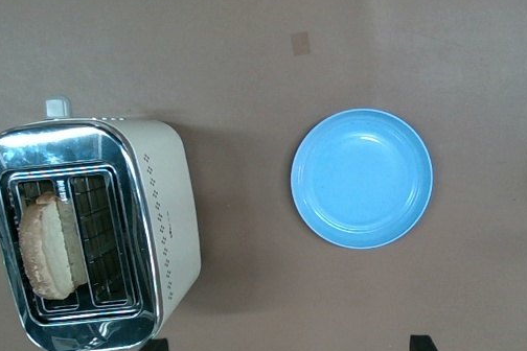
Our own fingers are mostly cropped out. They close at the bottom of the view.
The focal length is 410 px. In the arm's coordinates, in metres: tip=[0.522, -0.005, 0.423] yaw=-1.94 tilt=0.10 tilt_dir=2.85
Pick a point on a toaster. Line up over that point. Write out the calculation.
Toaster: at (168, 209)
Where the gripper would land: (308, 181)
Gap right in the picture ≈ -0.162 m
Gap up in the picture ≈ -0.012 m
Picture right, in the arm's axes = (cos(yaw), sin(yaw)) = (cos(-1.94), sin(-1.94)) = (-0.361, -0.933)
Picture up, in the arm's axes = (-sin(yaw), cos(yaw)) = (0.933, -0.361)
Move = gap right * picture right + gap up * picture up = -0.162 * (-0.361, -0.933) + (-0.012) * (0.933, -0.361) = (0.047, 0.155) m
Goal = tip + move = (0.522, -0.005) + (0.047, 0.155) = (0.569, 0.150) m
Distance to move = sqrt(0.047^2 + 0.155^2) = 0.162 m
Lined up already (within 0.02 m)? 0.162 >= 0.02, so no
